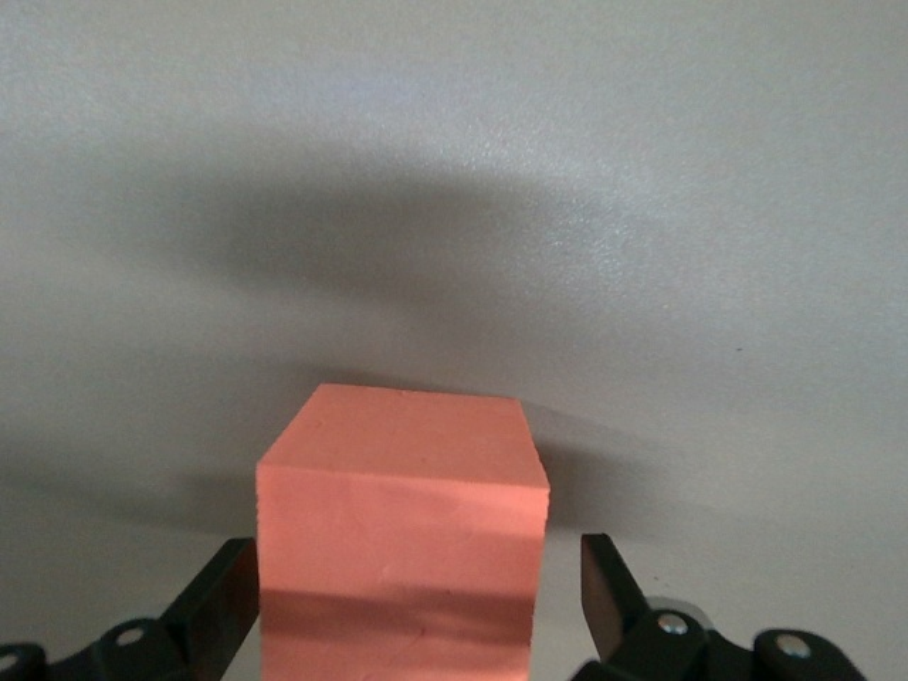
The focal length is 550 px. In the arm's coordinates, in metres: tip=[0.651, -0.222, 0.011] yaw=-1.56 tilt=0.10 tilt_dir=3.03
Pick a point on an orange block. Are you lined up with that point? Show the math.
Orange block: pixel (405, 500)
Spot straight below the gripper: (420, 542)
Gap right in the image ≈ 0.000 m
Gap up in the image ≈ 0.037 m
Image right, in the arm's axes = (cos(yaw), sin(yaw)) = (cos(-1.56), sin(-1.56)) = (0.011, -1.000)
Image up, in the arm's axes = (-sin(yaw), cos(yaw)) = (1.000, 0.011)
Move = gap right × image right + gap up × image up = 0.000 × (0.011, -1.000) + 0.037 × (1.000, 0.011) = (0.037, 0.000) m
New position = tip + move = (0.651, -0.222) + (0.037, 0.000) = (0.688, -0.222) m
Length of the move = √(0.037² + 0.000²) = 0.037 m
Lined up (within 0.02 m)? 0.037 ≥ 0.02, so no
